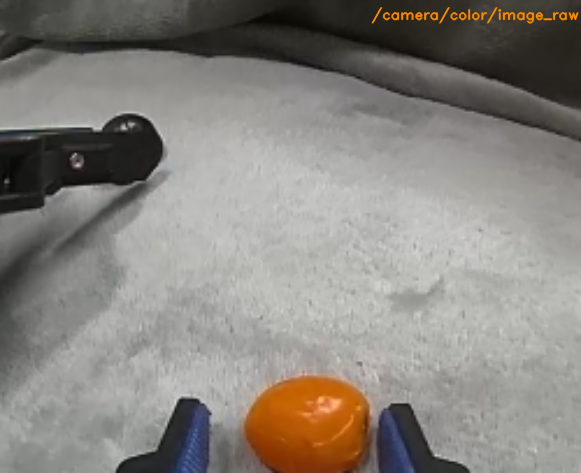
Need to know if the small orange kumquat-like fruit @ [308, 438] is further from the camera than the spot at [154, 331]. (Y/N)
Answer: N
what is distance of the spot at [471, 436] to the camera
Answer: approx. 0.116 meters
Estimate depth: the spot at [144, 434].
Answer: approx. 0.130 meters
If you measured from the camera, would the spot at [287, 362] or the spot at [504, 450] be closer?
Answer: the spot at [504, 450]
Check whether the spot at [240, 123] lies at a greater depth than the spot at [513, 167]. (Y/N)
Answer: Y
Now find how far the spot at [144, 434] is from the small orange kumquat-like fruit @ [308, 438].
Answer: approx. 0.050 meters
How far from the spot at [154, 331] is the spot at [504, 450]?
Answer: approx. 0.104 meters
